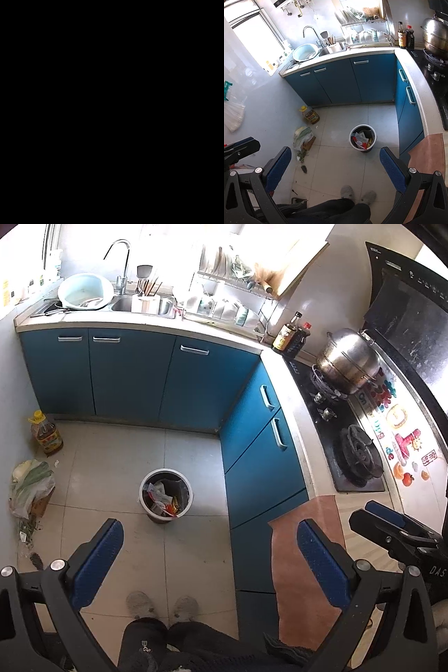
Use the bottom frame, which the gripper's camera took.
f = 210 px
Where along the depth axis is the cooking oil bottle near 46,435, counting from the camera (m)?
0.838 metres

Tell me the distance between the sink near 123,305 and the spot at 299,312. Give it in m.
0.912 metres

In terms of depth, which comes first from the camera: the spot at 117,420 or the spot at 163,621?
the spot at 163,621

